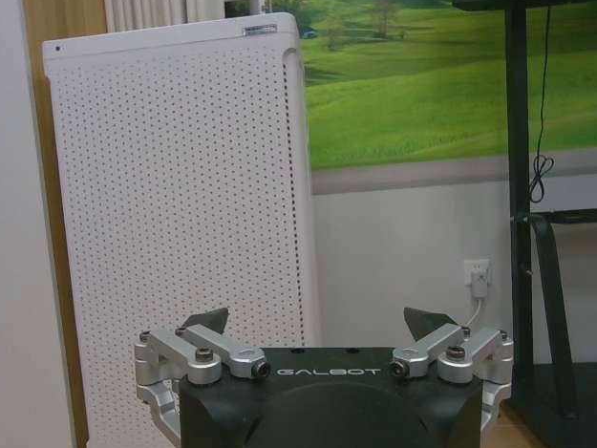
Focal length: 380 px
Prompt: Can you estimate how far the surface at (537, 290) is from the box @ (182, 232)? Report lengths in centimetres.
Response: About 115.1cm.

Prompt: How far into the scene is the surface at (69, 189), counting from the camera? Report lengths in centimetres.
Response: It's about 84.5cm away.

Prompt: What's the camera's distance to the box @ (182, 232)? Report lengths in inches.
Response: The camera is 32.3in from the box @ (182, 232).

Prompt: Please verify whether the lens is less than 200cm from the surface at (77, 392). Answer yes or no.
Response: Yes.

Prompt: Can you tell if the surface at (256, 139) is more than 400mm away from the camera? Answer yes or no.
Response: Yes.

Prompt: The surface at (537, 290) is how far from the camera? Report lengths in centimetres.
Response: About 124.3cm.

